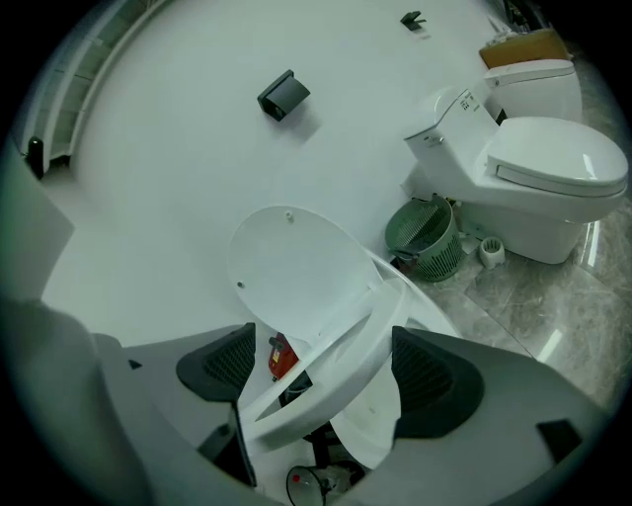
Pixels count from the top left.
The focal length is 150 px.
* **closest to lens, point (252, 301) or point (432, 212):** point (252, 301)
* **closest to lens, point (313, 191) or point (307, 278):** point (307, 278)
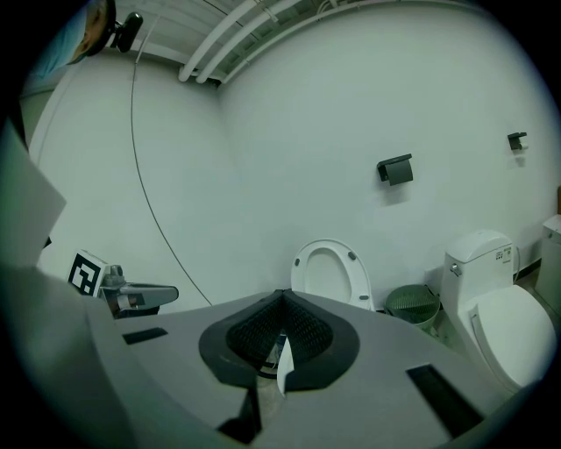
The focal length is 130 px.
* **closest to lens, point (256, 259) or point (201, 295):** point (201, 295)
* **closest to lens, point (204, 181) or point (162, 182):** point (162, 182)
